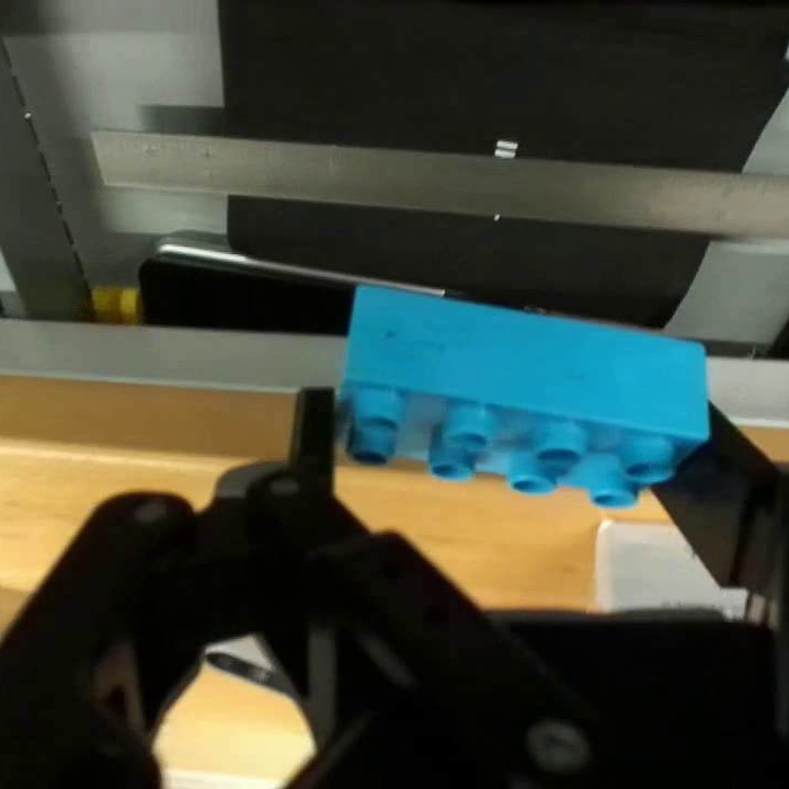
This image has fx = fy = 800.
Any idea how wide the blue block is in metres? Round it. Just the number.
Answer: 0.03
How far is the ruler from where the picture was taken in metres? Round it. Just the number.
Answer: 0.30
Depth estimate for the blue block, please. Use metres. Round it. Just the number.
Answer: 0.14
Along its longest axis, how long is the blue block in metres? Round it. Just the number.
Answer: 0.07
